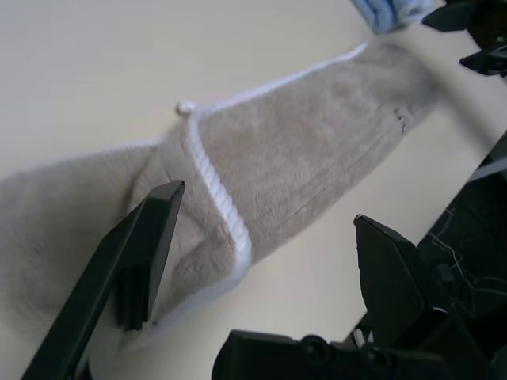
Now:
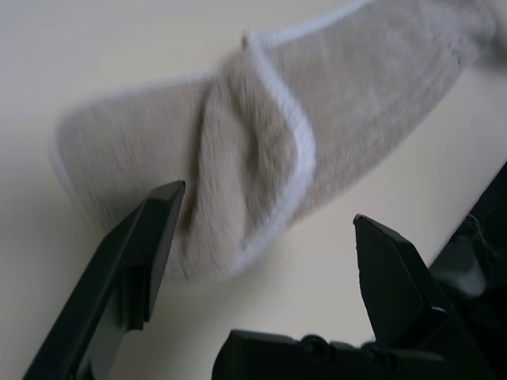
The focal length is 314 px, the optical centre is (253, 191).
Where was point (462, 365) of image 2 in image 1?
on the gripper
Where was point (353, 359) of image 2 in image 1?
on the gripper
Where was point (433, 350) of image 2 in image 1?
on the gripper
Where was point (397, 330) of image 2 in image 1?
on the gripper
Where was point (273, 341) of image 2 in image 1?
on the gripper
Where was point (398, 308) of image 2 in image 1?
on the gripper
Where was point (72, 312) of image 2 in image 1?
on the gripper
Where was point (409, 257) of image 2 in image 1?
on the gripper
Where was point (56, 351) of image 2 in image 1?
on the gripper
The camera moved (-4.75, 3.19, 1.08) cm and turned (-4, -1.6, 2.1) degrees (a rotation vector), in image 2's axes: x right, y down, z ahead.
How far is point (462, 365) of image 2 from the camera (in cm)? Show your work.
Match in image 1: it moves with the camera, so can't triangulate
Estimated depth ≈ 7.2 cm
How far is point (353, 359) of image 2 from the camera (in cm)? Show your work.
Match in image 1: it moves with the camera, so can't triangulate
Estimated depth ≈ 6.0 cm
